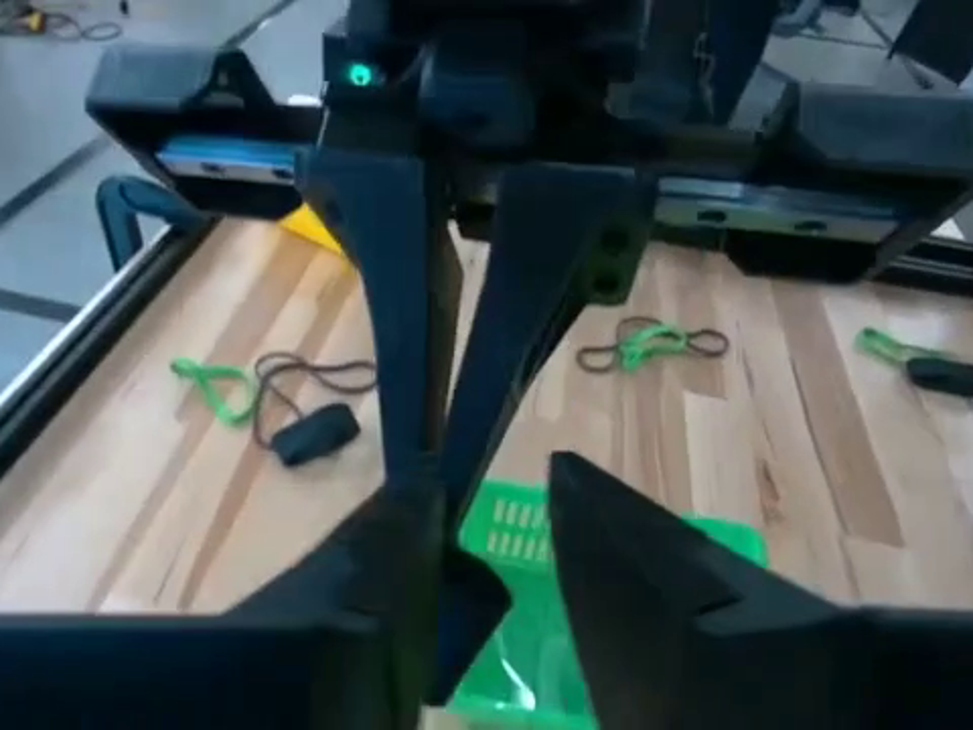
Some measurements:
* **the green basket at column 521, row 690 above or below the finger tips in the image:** below
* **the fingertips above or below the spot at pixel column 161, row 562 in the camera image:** above
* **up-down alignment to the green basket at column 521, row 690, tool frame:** down by 7.8 in
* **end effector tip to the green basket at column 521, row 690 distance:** 9.8 in
